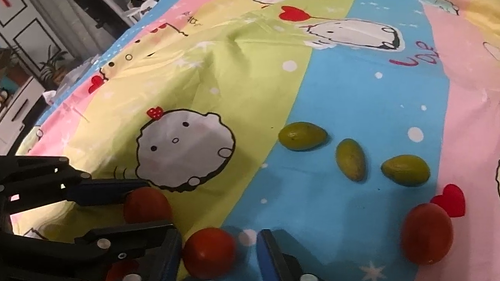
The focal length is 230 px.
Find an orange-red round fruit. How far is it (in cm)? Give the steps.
Position in the image: (210, 253)
Edge pixels: (209, 227), (209, 280)
Span in pixels = 280 − 227 = 53 px
Physical span ≈ 2.8 cm
Depth = focal length × physical span / span in pixels = 230 × 2.8 / 53 = 12.2 cm
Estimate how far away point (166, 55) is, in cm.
24.4
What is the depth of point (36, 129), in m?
0.300
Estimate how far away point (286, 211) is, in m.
0.134
